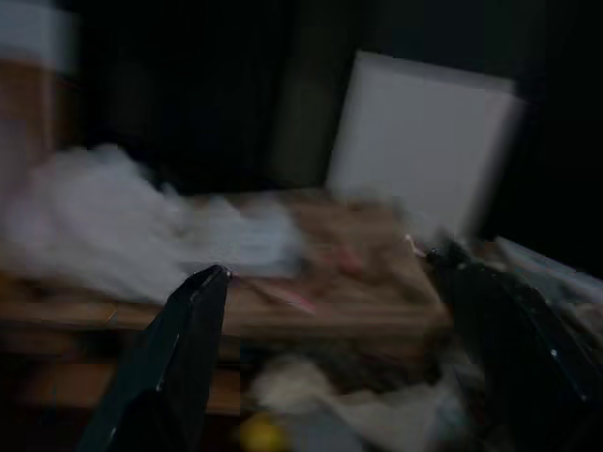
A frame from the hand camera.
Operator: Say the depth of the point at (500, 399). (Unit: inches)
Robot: That's 3.3 in.
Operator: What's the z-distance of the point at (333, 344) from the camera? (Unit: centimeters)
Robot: Somewhere near 31.2 cm.
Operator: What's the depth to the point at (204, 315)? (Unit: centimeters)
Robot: 9.0 cm from the camera.
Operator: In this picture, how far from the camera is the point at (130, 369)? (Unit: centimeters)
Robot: Roughly 6.9 cm.
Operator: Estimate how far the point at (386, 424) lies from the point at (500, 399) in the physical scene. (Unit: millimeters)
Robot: approx 250 mm
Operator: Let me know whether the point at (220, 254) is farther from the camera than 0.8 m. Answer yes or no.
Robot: no
